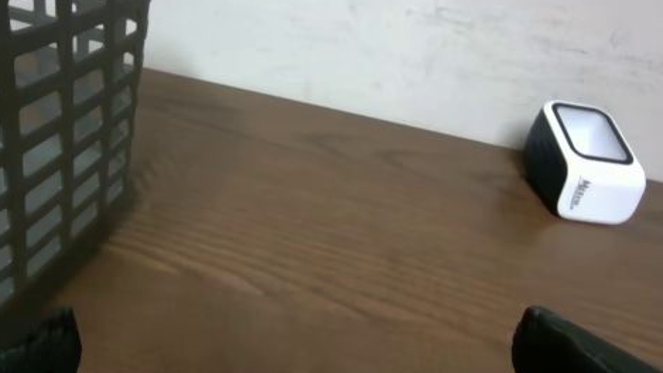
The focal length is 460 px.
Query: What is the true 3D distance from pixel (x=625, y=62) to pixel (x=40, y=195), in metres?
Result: About 0.620 metres
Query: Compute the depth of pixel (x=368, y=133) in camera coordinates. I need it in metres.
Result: About 0.579 metres
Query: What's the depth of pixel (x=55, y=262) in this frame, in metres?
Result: About 0.260 metres
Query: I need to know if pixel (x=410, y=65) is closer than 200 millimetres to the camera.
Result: Nope
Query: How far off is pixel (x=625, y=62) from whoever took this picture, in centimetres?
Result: About 56.4 centimetres
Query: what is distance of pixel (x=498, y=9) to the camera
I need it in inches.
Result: About 21.4 inches
